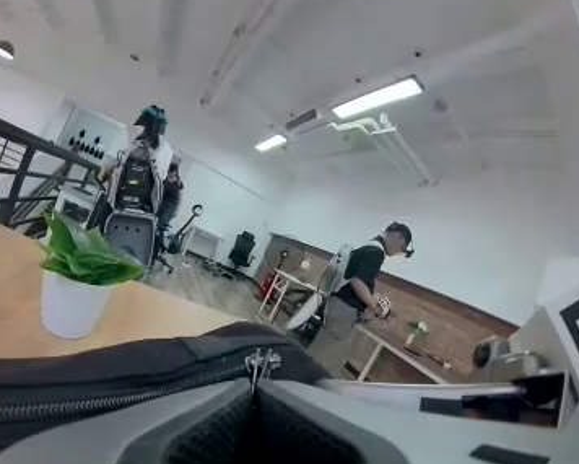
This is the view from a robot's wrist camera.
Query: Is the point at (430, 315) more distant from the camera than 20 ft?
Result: No.
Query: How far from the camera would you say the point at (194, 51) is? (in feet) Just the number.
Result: 11.4
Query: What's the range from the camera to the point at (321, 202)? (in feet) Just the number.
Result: 16.0
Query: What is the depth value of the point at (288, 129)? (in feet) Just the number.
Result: 12.1
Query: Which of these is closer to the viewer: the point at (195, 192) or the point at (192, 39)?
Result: point at (192, 39)
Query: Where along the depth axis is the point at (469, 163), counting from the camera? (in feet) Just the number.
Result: 9.1
